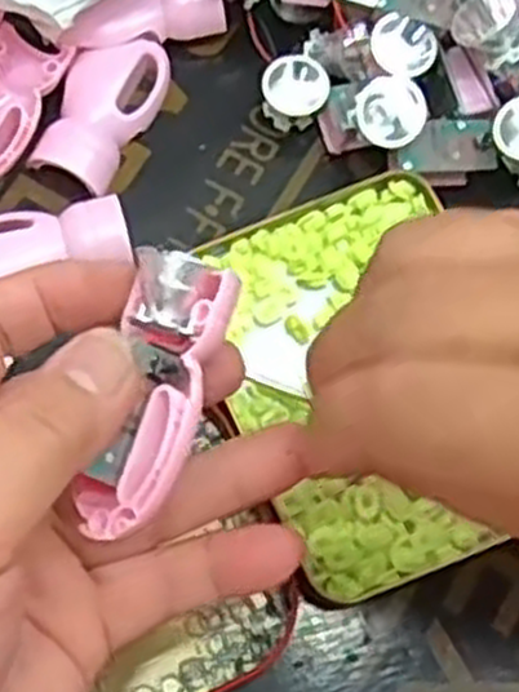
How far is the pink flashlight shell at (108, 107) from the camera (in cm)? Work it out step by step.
Endpoints: (156, 42), (89, 191)
True size ≈ 6.0 cm
Apparent size = sqrt((156 - 89)^2 + (191 - 42)^2) = 163 px
Focal length ≈ 1040 px
Distance = focal length * true size / apparent size = 1040 * 6.0 / 163 = 38.3 cm
